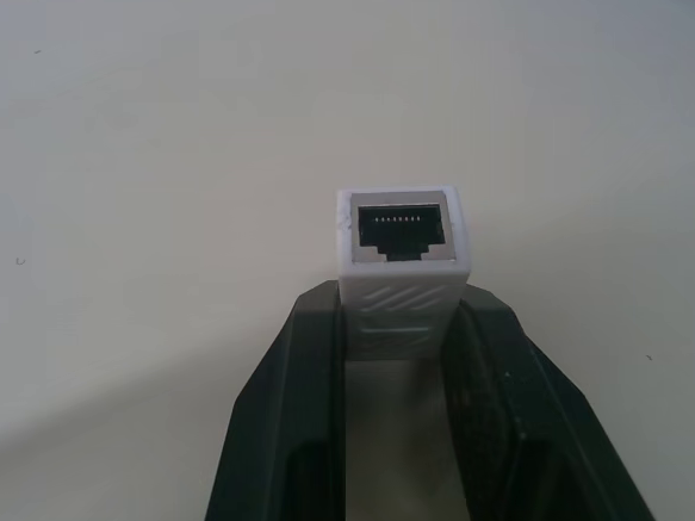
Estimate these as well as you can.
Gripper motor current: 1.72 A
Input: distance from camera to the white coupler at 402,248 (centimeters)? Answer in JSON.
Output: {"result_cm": 7.5}
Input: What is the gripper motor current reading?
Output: 1.72 A
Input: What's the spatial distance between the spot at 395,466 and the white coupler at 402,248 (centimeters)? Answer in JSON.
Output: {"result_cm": 4.0}
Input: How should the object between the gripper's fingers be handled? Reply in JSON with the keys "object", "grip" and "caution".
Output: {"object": "white plastic coupler with a network-style socket", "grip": "hold it gently but firmly by its flat sides", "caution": "keep the fingers and any debris away from the metal contacts in the socket"}
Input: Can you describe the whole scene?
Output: Two dark gripper fingers reach in from the bottom of the view, with a white block-shaped coupler between their tips. Its open socket faces the camera and shows a row of metal contacts. The background is a plain, pale surface with a few tiny dark specks and soft shadows.
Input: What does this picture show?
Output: A small white plastic coupler with a network-style socket sits between two dark gripper fingers above a plain pale surface.
